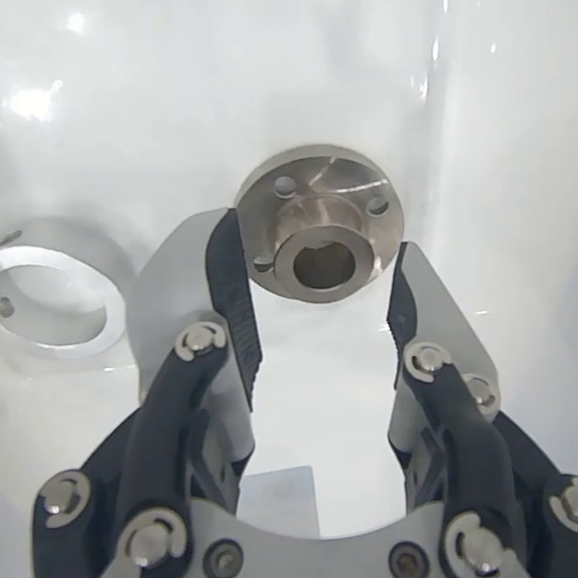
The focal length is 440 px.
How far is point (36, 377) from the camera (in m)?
0.185
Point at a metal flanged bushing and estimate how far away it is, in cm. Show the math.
Pixel: (320, 213)
Endpoints: (308, 146), (336, 301)
Span in the image = √((336 - 308)² + (301 - 146)²) = 158 px
Physical span ≈ 5.1 cm
Depth = focal length × physical span / span in the image = 440 × 5.1 / 158 = 14.2 cm
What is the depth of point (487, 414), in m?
0.084
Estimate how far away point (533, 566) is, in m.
0.067
